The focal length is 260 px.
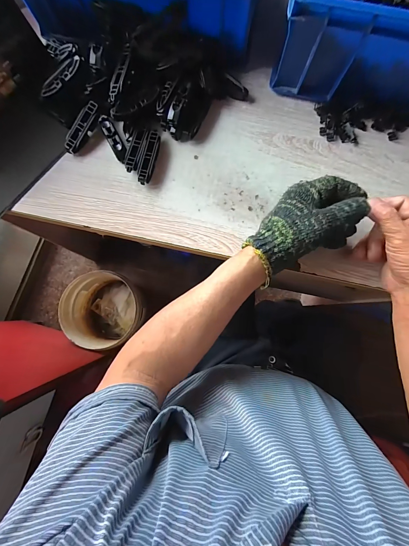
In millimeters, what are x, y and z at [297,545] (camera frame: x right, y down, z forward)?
(62, 180, 170)

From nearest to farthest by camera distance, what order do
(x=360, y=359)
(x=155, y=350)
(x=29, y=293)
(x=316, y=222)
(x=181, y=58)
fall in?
(x=316, y=222), (x=155, y=350), (x=181, y=58), (x=360, y=359), (x=29, y=293)

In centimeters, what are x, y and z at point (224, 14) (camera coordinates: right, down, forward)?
(2.6, -34.4, 34.2)

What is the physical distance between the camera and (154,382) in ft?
1.006

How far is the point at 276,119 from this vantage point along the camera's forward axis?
0.394 meters

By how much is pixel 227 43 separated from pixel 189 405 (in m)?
0.541

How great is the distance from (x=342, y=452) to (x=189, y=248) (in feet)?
0.944

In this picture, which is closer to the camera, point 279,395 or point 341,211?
point 341,211

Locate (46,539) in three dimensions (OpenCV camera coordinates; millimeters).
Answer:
(-100, 169, 163)

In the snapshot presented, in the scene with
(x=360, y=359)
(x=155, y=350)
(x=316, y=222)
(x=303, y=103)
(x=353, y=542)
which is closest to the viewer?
(x=353, y=542)

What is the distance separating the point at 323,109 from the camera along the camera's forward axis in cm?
38.9

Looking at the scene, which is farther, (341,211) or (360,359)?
(360,359)

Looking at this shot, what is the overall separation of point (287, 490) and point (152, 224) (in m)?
0.330

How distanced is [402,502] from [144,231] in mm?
393

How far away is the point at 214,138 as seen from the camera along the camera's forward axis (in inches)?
15.44

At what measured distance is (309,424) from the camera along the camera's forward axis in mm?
288

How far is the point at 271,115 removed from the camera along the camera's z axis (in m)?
0.394

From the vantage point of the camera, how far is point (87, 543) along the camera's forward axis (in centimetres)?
16.2

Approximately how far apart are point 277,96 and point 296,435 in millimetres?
461

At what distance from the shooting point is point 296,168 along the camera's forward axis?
0.387 metres

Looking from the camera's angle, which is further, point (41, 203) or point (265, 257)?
point (41, 203)

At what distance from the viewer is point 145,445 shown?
24.2 centimetres

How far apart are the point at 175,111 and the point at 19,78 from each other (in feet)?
0.800
